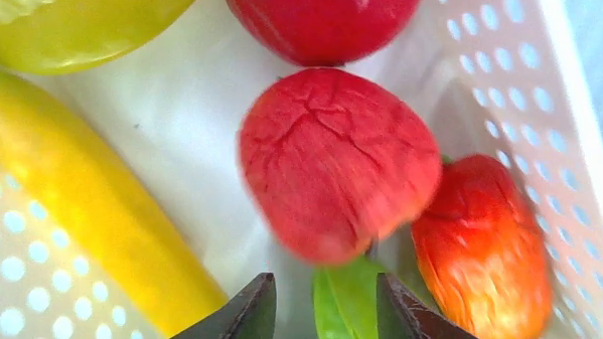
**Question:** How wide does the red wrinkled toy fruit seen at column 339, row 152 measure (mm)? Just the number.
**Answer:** 57

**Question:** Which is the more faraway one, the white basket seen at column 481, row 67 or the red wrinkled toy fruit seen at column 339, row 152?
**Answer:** white basket

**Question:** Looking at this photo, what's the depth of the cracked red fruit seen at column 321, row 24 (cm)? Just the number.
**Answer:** 13.4

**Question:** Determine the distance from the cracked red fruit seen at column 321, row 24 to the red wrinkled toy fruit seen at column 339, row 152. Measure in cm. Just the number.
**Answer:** 4.2

